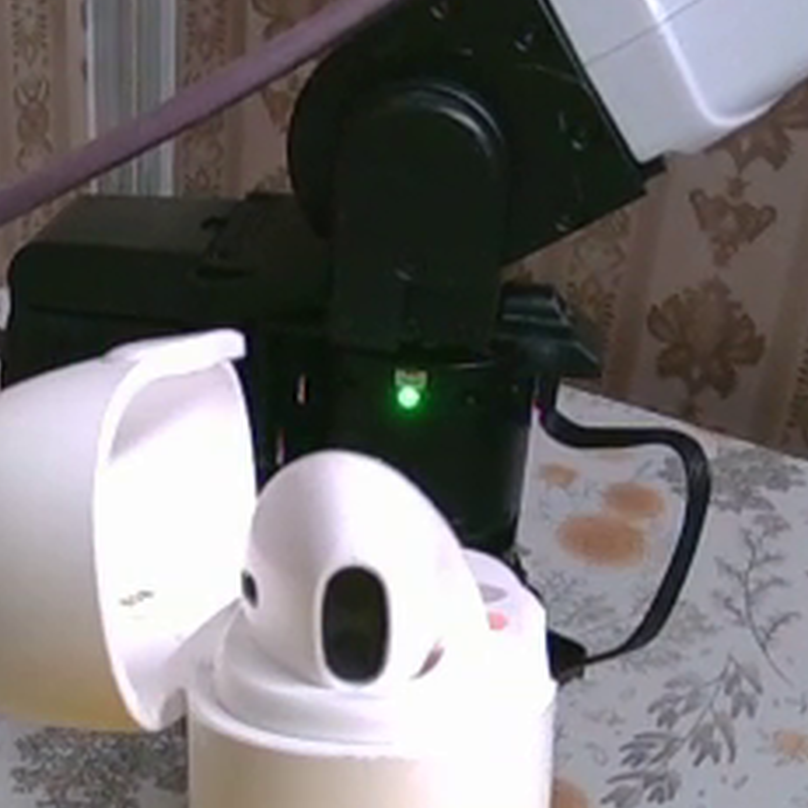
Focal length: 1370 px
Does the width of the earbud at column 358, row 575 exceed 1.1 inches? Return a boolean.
false
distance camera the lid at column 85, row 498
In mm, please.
Estimated at 69 millimetres.
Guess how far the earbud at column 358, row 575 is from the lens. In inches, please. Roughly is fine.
3 inches, roughly.
